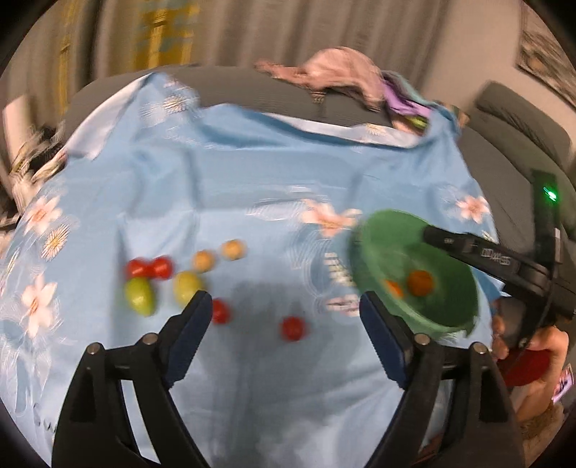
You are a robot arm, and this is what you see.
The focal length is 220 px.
Question: If I'm looking through this camera, how far away is the red tomato at 293,328?
Answer: The red tomato at 293,328 is at a depth of 21 centimeters.

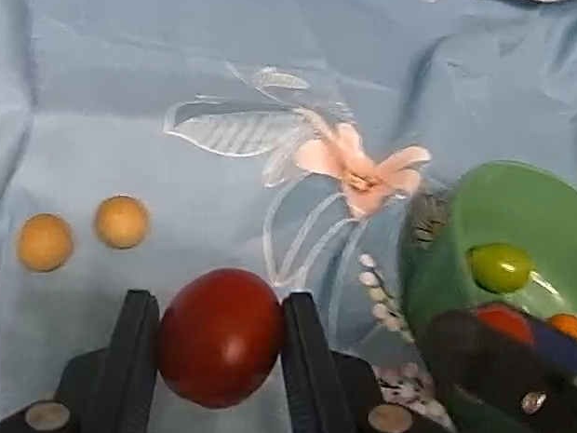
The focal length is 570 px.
Question: If I'm looking through this camera, how far away is the red tomato at 220,339?
Answer: The red tomato at 220,339 is at a depth of 11 centimeters.

